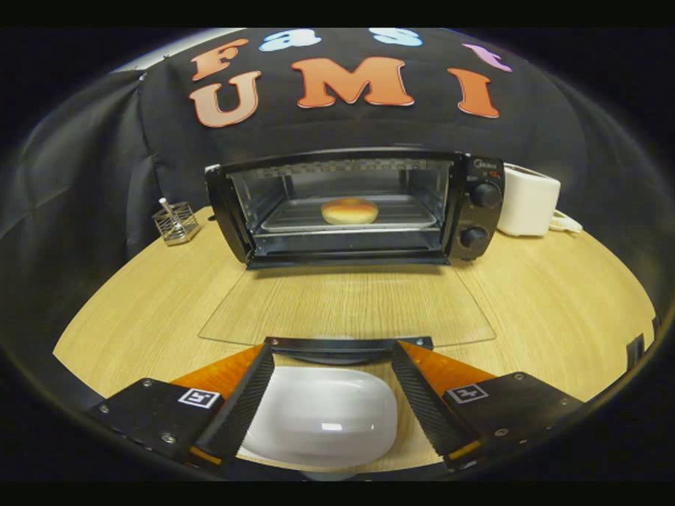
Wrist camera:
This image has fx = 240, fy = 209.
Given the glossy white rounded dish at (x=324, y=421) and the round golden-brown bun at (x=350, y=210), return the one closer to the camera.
glossy white rounded dish

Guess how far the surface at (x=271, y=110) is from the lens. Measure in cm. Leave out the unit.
63.6

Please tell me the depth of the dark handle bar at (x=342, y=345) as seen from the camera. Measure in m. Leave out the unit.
0.191

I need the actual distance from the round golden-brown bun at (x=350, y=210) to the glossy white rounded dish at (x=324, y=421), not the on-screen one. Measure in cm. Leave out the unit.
28.4

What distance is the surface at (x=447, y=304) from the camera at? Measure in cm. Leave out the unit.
26.4

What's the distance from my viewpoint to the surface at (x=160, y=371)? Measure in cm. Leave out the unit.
20.0

